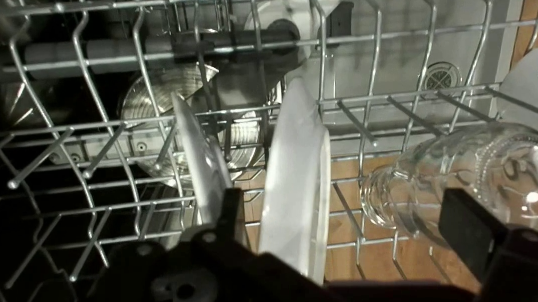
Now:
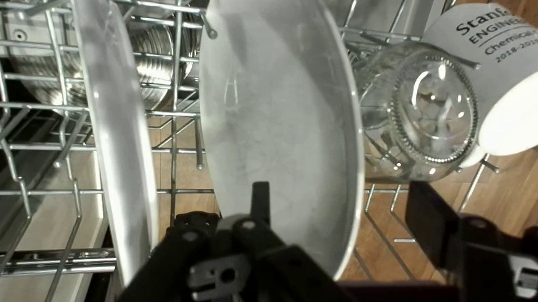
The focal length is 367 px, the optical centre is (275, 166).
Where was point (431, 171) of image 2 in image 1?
hidden
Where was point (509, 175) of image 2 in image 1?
out of view
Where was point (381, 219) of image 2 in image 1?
hidden
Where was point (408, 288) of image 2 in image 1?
on the gripper
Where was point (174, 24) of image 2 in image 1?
[261, 120]
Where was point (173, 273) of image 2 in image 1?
on the gripper
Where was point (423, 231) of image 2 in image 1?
on the gripper
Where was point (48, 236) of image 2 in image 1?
hidden
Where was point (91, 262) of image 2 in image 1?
out of view
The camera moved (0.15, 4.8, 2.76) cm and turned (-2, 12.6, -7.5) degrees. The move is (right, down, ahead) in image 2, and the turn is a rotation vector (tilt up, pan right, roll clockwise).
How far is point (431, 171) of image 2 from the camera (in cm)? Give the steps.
In image 1: hidden, so can't triangulate
Depth by eye ≈ 18.4 cm
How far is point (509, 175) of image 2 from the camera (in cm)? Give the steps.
In image 1: out of view, so can't triangulate
Depth by eye ≈ 123.4 cm
